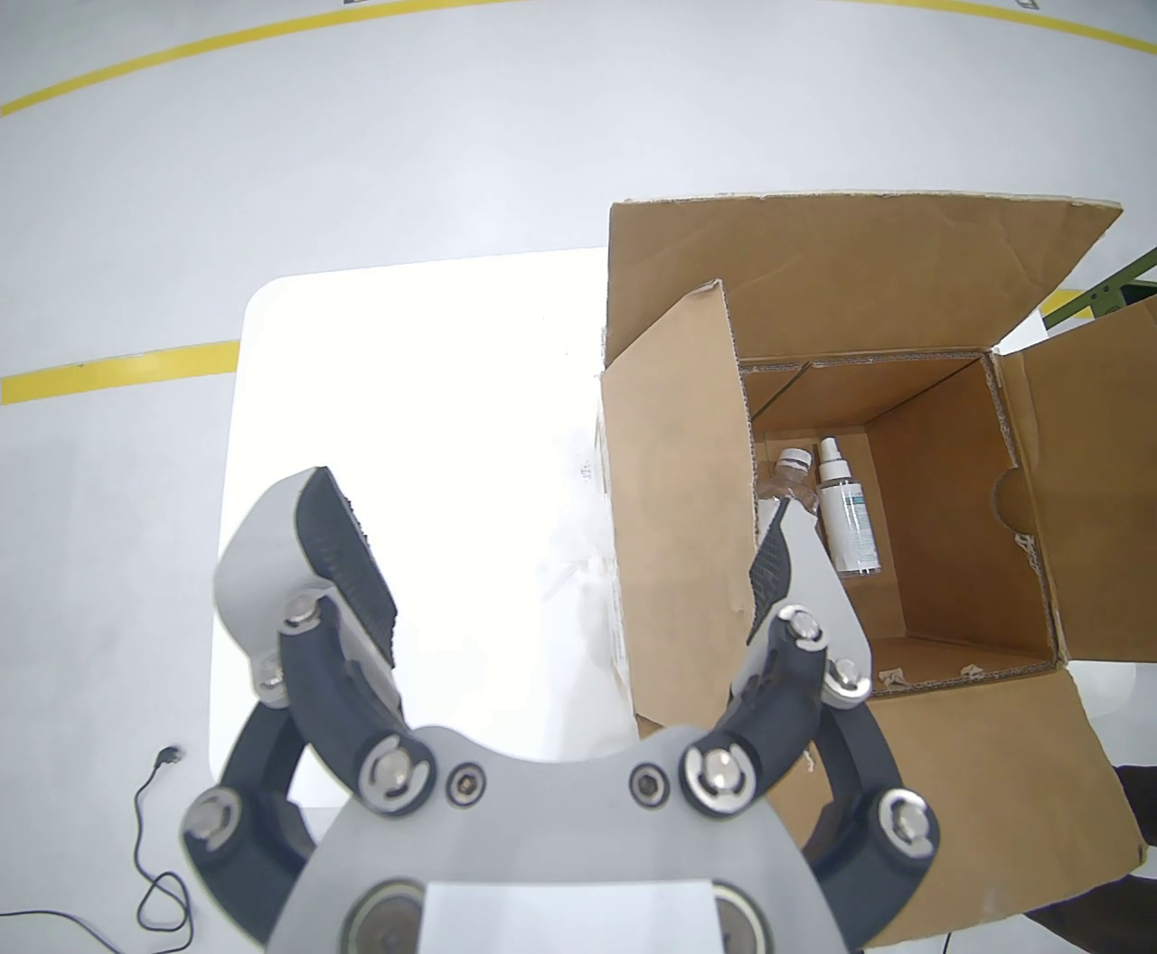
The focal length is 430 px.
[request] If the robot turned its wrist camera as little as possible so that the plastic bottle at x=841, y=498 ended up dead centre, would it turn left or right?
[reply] right
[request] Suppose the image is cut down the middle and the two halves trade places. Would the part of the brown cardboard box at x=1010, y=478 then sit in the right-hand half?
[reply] no
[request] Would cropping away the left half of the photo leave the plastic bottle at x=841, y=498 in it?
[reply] yes
